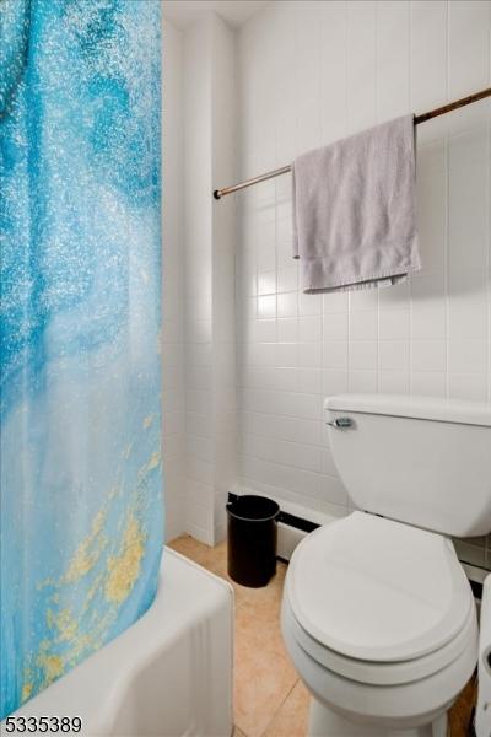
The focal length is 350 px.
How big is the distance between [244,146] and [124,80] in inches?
49.1

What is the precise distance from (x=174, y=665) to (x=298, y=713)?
1.72ft

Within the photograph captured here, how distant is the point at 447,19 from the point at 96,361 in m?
1.54

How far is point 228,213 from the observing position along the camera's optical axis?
168cm

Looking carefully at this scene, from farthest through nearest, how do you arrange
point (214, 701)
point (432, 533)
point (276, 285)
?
point (276, 285), point (432, 533), point (214, 701)

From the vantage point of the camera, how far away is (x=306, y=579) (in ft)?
2.64

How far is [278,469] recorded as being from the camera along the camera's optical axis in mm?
1597

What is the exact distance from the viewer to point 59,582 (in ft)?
1.82

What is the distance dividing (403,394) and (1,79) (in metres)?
1.26

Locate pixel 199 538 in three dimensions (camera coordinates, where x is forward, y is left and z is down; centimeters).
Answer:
(168, 22, 81)

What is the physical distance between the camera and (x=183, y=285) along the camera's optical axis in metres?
1.72

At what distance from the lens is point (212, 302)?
1.60 metres

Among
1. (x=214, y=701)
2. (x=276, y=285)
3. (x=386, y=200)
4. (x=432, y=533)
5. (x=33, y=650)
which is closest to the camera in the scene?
(x=33, y=650)

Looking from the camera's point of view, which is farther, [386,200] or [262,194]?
[262,194]

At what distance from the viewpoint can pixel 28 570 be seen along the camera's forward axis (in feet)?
1.72

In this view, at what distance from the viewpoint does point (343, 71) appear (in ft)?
4.47

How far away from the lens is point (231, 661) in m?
0.75

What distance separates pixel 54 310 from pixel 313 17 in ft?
5.59

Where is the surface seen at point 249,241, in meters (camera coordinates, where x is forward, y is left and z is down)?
(1.66, -0.02, -0.60)

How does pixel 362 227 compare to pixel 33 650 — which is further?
pixel 362 227

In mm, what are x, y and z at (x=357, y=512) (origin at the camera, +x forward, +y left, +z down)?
(1079, -342, 439)

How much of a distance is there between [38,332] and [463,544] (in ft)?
4.41

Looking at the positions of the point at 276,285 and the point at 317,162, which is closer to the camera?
the point at 317,162
